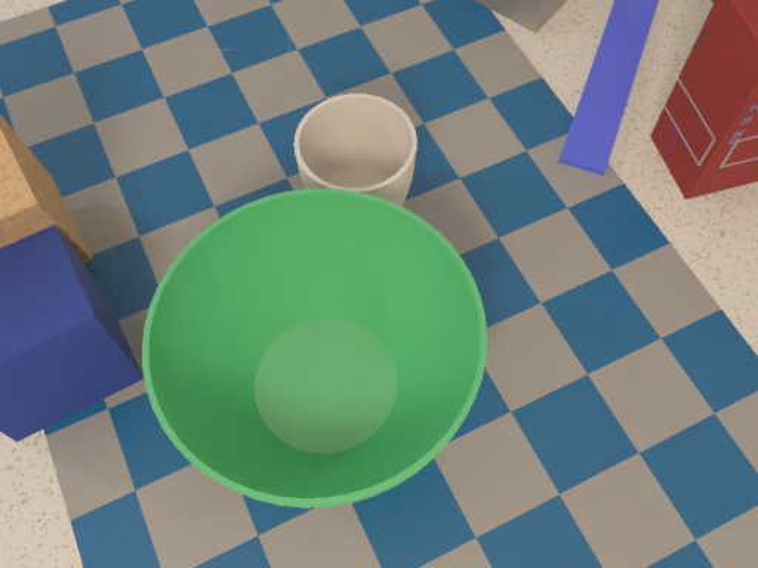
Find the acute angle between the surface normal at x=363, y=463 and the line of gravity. ~51°
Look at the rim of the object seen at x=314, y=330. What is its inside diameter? ~13.1 cm
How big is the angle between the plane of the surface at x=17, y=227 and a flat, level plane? ~71°
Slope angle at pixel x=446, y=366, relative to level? ~59°
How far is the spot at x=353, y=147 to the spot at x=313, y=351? ~11.3 cm
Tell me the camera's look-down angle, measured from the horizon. ~62°
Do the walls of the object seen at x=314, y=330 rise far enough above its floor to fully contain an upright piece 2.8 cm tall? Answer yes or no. yes
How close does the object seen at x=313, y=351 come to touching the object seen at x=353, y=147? ~0.9 cm
